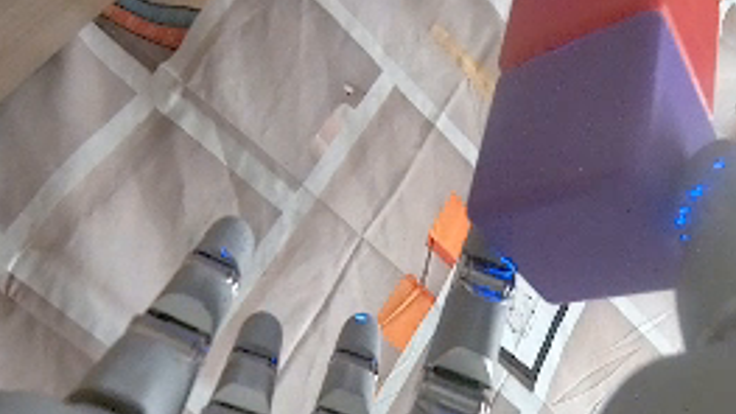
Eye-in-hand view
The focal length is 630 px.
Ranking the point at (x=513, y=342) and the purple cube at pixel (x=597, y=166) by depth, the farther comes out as the point at (x=513, y=342).
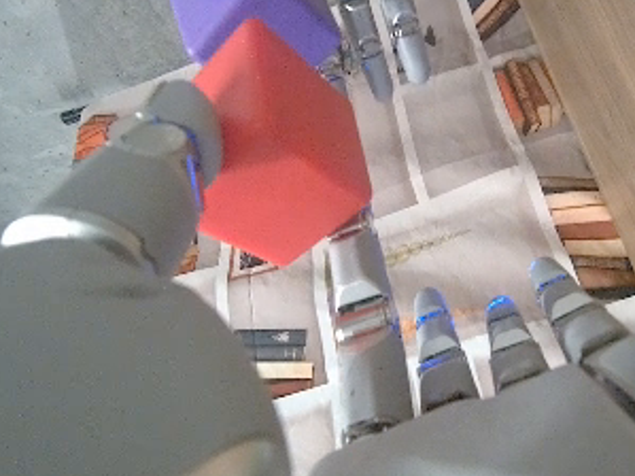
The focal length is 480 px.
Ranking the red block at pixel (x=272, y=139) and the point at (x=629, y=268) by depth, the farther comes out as the point at (x=629, y=268).
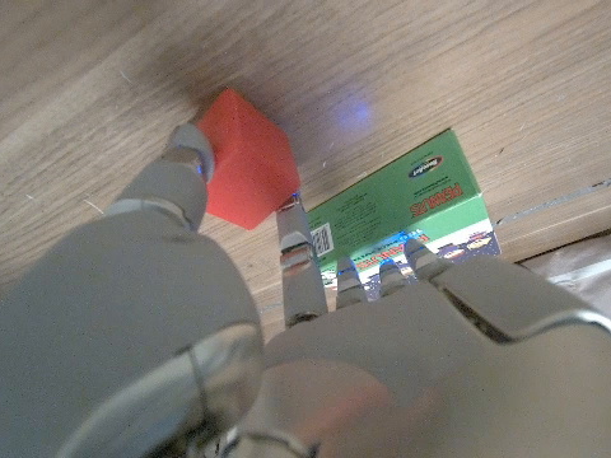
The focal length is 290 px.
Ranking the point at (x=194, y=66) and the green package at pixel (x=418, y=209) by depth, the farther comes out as the green package at pixel (x=418, y=209).
